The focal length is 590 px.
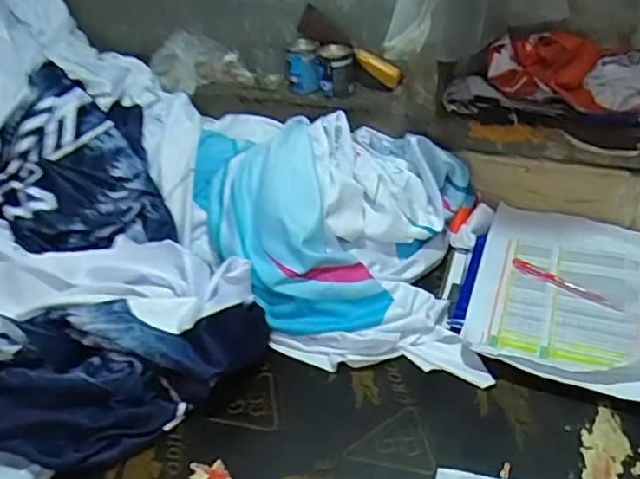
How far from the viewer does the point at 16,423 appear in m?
0.59

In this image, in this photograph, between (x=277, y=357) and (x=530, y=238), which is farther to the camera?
(x=530, y=238)

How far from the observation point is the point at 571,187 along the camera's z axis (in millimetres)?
791

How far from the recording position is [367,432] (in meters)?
0.61

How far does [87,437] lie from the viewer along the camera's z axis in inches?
23.56

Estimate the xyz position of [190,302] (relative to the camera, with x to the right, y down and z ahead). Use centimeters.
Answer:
(-14.7, 7.2, 67.4)

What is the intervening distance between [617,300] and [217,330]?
1.529 ft

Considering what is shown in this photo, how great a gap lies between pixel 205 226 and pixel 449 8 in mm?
413

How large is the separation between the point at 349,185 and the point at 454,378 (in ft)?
0.88

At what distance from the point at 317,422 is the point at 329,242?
0.708 feet

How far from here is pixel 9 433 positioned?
1.945 feet

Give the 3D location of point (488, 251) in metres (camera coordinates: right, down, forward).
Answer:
(0.232, 0.017, 0.804)

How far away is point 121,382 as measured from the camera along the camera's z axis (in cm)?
61.4

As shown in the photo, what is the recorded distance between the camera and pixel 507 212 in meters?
0.82

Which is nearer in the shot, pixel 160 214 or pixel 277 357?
pixel 277 357

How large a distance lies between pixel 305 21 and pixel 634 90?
0.45m

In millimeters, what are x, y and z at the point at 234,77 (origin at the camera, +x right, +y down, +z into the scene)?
(-131, -249, 906)

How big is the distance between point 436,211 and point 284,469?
389mm

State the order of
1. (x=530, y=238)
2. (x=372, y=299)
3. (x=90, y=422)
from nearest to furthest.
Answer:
(x=90, y=422), (x=372, y=299), (x=530, y=238)

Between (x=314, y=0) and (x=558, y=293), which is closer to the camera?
(x=558, y=293)

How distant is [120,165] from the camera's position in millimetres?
790

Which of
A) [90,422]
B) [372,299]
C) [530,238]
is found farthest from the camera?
[530,238]

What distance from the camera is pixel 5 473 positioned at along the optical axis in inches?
23.50
